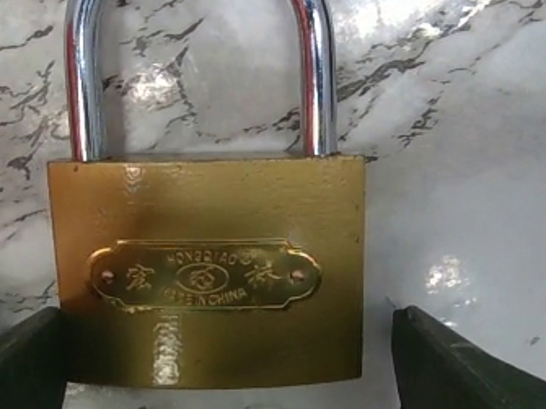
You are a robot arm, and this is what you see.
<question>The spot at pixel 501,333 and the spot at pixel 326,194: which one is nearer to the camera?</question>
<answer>Out of the spot at pixel 501,333 and the spot at pixel 326,194, closest to the camera is the spot at pixel 326,194.</answer>
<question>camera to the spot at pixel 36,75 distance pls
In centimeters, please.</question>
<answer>The camera sees the spot at pixel 36,75 at a depth of 14.2cm.</answer>
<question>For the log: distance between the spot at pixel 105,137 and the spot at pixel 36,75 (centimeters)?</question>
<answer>The 3D distance between the spot at pixel 105,137 and the spot at pixel 36,75 comes to 2.1cm.</answer>
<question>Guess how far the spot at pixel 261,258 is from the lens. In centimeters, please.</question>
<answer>The spot at pixel 261,258 lies at roughly 13.0cm from the camera.</answer>
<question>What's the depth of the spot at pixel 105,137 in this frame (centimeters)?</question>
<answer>The image puts the spot at pixel 105,137 at a depth of 14.2cm.</answer>
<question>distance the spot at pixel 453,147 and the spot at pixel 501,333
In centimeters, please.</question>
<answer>As the crow flies, the spot at pixel 453,147 to the spot at pixel 501,333 is 4.7cm.</answer>
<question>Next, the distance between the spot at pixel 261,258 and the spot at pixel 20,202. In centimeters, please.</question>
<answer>The direct distance between the spot at pixel 261,258 and the spot at pixel 20,202 works out to 6.0cm.</answer>
